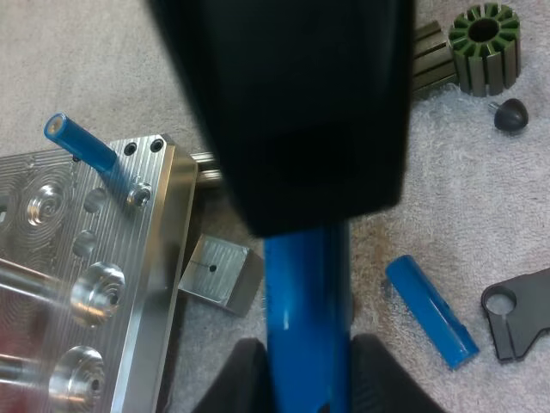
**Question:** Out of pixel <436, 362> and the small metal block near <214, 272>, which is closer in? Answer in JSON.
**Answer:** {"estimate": "pixel <436, 362>"}

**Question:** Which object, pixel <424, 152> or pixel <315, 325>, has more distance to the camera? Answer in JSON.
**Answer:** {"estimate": "pixel <424, 152>"}

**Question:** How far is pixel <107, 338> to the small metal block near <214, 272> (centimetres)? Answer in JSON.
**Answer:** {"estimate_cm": 7.2}

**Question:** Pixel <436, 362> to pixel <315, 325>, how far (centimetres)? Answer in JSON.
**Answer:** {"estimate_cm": 22.1}

